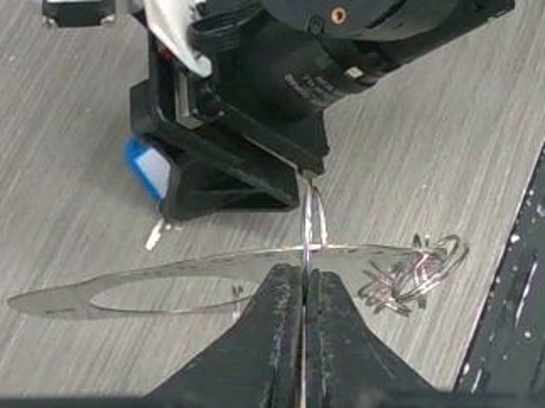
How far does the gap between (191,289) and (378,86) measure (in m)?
0.164

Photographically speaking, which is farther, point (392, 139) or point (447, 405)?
point (392, 139)

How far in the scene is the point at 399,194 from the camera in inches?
16.64

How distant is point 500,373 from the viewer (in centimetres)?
40.4

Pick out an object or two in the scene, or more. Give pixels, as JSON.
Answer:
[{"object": "keyring", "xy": [417, 273]}]

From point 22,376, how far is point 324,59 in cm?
23.0

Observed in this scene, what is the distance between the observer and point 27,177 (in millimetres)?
406

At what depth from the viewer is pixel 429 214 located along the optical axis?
422 mm

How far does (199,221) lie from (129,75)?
0.096 metres

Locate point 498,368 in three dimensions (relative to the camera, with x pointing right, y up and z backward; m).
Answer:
(0.128, -0.092, -0.404)

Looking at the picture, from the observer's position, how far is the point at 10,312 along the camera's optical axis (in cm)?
38.8

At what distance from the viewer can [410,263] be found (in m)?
0.410

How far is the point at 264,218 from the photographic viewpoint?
412mm

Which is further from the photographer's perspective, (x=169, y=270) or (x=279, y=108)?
(x=169, y=270)

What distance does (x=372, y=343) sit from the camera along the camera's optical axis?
9.8 centimetres

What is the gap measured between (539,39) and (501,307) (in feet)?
0.575

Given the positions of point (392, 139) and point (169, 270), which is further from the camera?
point (392, 139)

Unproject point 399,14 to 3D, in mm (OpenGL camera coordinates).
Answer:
(36, 53, -203)
